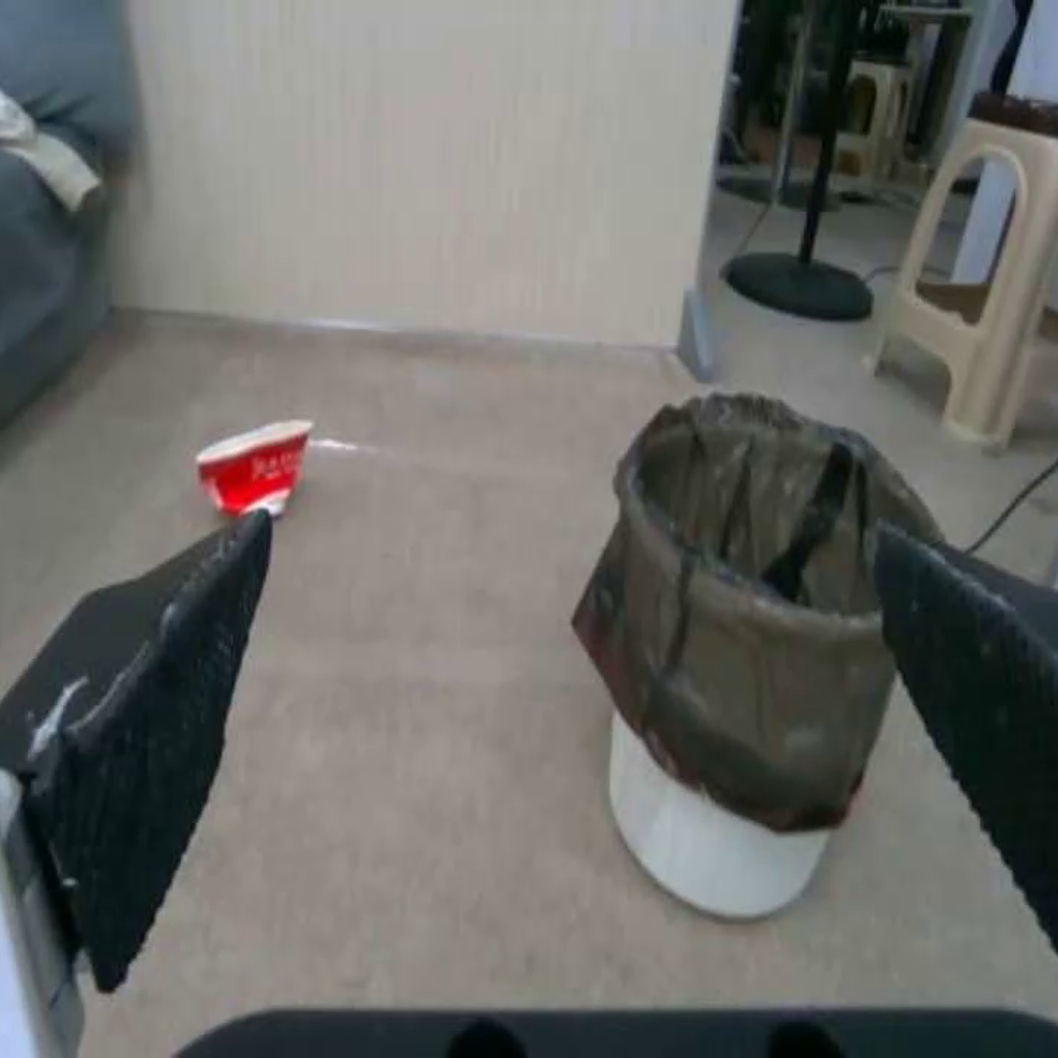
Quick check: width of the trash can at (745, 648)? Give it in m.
Something like 0.240 m.
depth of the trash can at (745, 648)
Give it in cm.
The camera is 46.5 cm from the trash can at (745, 648).
